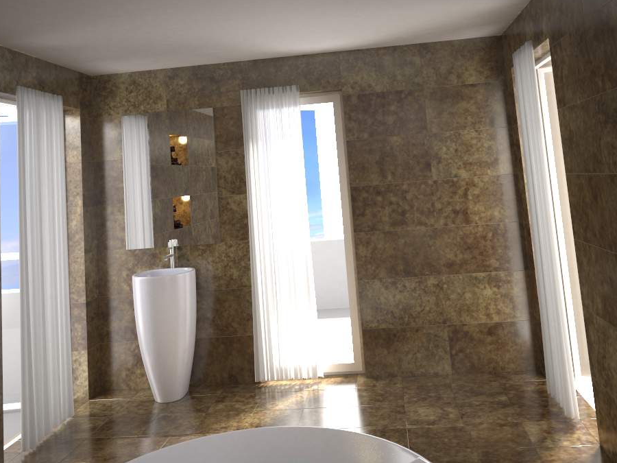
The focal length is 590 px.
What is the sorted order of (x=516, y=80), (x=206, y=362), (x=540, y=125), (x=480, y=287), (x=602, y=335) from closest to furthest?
(x=602, y=335) → (x=540, y=125) → (x=516, y=80) → (x=480, y=287) → (x=206, y=362)

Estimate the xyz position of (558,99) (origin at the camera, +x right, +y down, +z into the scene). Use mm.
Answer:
(1389, -723, 3187)

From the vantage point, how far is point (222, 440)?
3.42m

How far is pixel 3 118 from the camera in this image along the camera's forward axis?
459 cm

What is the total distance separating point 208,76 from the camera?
15.3ft

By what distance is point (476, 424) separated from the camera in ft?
12.4

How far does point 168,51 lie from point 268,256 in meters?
1.72

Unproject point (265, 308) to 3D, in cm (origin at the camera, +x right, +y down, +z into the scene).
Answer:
(-32, 56, 474)

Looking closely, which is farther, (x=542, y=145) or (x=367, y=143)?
(x=367, y=143)

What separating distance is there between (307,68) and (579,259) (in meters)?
2.44

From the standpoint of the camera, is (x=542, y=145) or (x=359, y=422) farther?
(x=359, y=422)

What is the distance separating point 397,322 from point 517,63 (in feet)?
6.91

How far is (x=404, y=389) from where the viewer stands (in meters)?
4.45

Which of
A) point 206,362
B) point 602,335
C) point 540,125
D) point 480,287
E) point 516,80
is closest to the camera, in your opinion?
point 602,335

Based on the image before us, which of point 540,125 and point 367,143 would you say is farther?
point 367,143

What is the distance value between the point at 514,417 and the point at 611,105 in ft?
6.93

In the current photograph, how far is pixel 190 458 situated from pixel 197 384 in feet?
5.23

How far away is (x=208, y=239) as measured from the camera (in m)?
4.79

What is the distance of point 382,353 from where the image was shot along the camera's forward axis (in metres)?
4.71

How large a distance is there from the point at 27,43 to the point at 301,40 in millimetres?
1790

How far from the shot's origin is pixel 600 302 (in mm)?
3025

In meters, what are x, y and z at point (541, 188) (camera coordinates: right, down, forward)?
(1.45, -0.27, 3.70)

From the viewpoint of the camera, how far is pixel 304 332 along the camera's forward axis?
473cm
